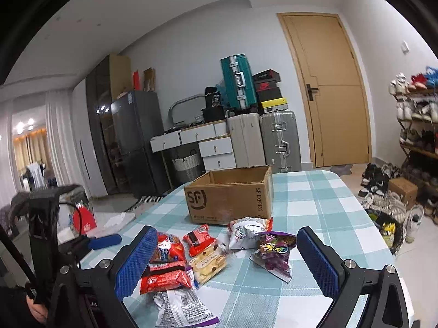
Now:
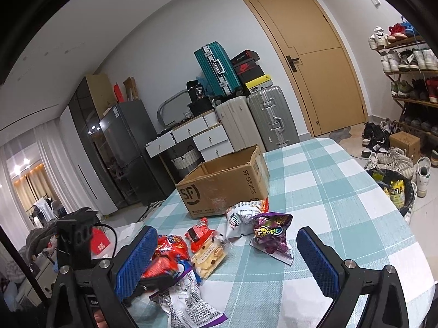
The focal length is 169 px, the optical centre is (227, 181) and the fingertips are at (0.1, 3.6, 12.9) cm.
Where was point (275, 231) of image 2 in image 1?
[281, 249]
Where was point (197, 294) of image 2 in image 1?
[195, 294]
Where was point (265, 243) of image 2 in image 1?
[267, 259]
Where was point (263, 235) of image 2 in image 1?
[269, 251]
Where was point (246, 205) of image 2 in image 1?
[253, 221]
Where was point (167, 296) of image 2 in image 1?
[164, 291]
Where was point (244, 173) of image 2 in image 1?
[256, 190]
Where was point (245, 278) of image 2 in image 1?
[243, 289]
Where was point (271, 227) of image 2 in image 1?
[278, 245]
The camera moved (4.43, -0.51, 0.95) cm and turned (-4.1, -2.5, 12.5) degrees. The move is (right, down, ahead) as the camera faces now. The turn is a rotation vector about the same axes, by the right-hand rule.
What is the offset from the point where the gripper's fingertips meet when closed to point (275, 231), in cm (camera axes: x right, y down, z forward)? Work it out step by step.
In image 1: (281, 249)
Lens distortion: too large to triangulate
Depth by eye ~ 23.6 cm
Right of the camera ~ 7.1 cm
Down from the camera ~ 7.4 cm
Offset = (right, down, depth) - fingertips = (7.1, 7.4, 23.6) - (0.1, 3.6, 12.9) = (7.0, 3.8, 10.7) cm
Between the fingers? no
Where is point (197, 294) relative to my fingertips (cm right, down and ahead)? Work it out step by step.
In image 1: (195, 294)
Lens distortion: too large to triangulate
Depth by eye ~ 20.5 cm
Right of the camera ~ -4.3 cm
Down from the camera ~ 16.6 cm
Offset = (right, down, depth) - fingertips = (-4.3, 16.6, 20.5) - (0.1, 3.6, 12.9) = (-4.4, 13.0, 7.6) cm
Between the fingers? no
